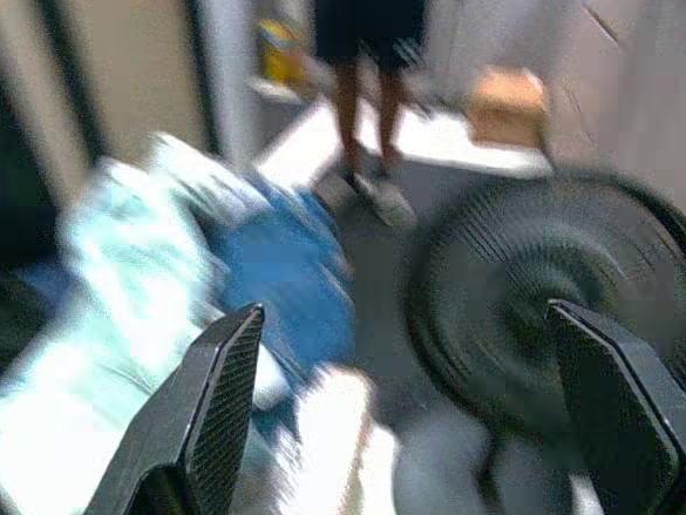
The blue denim near column 278, row 275 — depth in millimetres?
373 mm
What is the distance between the camera and the surface at column 615, row 384 in millimetres?
81 mm
What depth does the camera see the surface at column 516, row 345 at in millimetres?
551 mm
